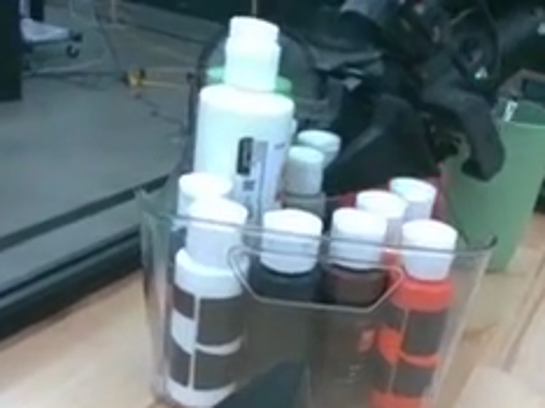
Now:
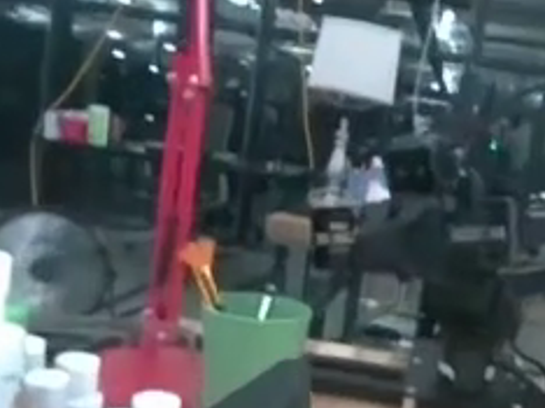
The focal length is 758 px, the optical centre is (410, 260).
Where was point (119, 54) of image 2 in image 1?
out of view
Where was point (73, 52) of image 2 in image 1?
out of view
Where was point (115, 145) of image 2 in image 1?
out of view
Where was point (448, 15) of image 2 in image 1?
out of view
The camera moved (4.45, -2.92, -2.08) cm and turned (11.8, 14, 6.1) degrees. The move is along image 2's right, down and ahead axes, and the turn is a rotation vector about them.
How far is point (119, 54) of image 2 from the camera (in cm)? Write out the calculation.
Same point in image 1: out of view, so can't triangulate
Depth ≈ 435.9 cm
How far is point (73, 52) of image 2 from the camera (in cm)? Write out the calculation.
Same point in image 1: out of view, so can't triangulate
Depth ≈ 434.3 cm
